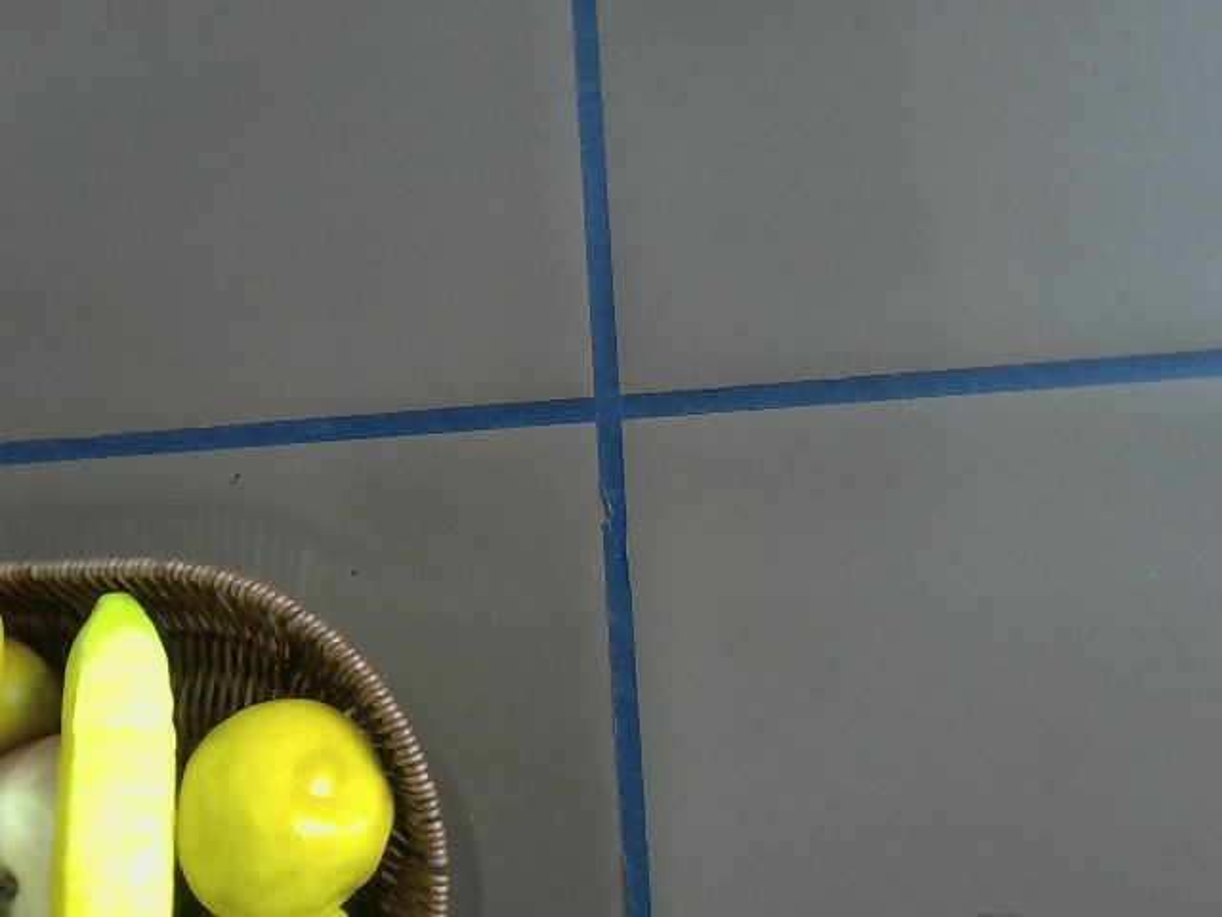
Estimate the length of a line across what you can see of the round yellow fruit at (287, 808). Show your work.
True span ≈ 7.0 cm
Edges: (178, 808), (394, 808)
Span in the image = 394 - 178 = 216 px
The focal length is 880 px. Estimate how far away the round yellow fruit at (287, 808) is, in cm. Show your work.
Depth = focal length · true span / span in the image = 880 · 7.0 / 216 = 28.5 cm
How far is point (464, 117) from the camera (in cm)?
36.0
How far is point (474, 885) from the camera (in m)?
0.353
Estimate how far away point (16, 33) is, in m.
0.383
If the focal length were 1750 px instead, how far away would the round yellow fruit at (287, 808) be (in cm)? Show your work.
Depth = focal length · true span / span in the image = 1750 · 7.0 / 216 = 56.7 cm
